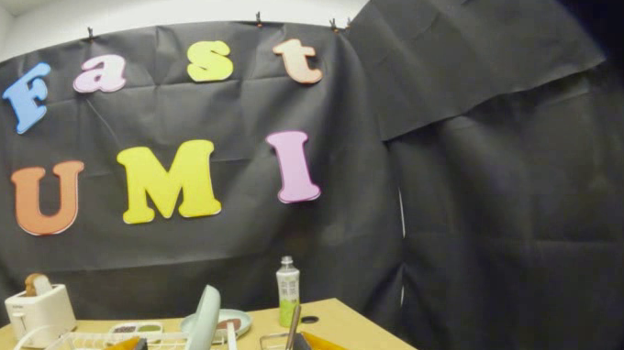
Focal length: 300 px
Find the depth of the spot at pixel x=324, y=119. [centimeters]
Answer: approximately 115.5cm
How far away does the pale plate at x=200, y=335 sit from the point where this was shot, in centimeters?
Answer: approximately 32.5cm
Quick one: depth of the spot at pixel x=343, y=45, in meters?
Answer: approximately 1.332m
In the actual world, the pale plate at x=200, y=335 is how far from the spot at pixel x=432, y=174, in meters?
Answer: approximately 0.939m
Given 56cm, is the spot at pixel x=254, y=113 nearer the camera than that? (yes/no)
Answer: no
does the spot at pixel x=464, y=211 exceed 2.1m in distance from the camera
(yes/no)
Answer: no
